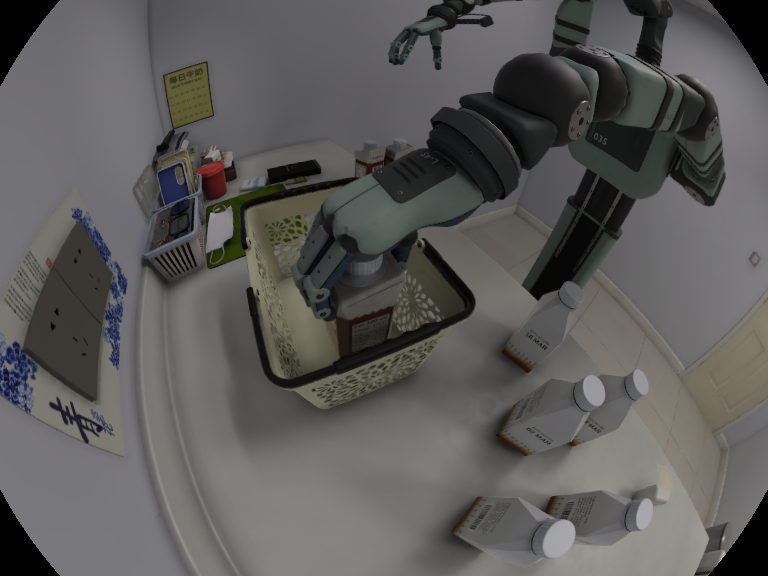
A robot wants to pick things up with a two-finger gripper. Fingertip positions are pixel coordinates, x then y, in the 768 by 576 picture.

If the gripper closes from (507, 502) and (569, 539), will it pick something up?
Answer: Yes

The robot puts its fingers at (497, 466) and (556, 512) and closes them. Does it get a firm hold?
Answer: No

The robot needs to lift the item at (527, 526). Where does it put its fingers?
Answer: [[515, 574], [546, 497]]

